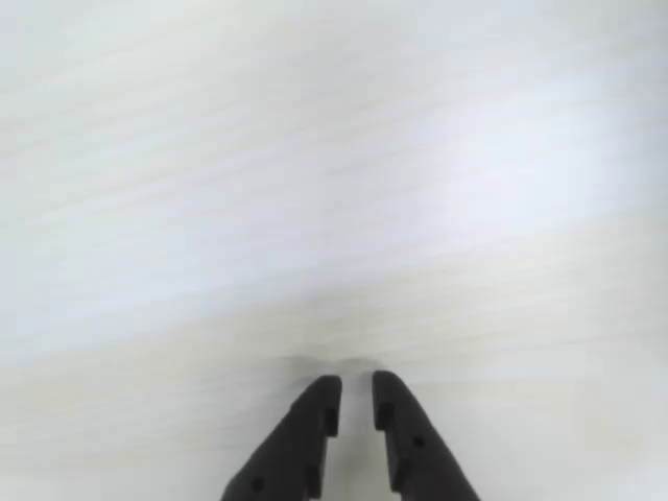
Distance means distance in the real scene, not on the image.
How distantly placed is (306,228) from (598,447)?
113 mm

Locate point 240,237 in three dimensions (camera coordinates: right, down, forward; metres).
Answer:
(-0.022, -0.012, 0.122)

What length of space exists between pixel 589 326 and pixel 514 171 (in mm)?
52

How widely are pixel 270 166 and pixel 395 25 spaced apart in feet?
0.19

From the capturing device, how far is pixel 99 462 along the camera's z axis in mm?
132

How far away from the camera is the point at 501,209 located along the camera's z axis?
112 mm

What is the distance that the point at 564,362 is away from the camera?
110 millimetres

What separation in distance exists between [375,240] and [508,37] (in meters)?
0.07

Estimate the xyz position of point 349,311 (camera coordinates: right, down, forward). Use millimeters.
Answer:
(15, 12, 118)

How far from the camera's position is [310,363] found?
0.396 ft

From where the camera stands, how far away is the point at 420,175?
0.375 feet

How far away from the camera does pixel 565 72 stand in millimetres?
108

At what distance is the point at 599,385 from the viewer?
0.11 metres

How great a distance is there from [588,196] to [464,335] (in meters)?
0.06

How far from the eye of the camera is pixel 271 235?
0.12 m

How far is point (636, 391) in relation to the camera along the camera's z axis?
108 mm

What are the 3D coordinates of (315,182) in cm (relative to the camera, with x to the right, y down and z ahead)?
(0.4, -3.0, 11.9)

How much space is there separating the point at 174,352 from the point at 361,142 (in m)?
0.10
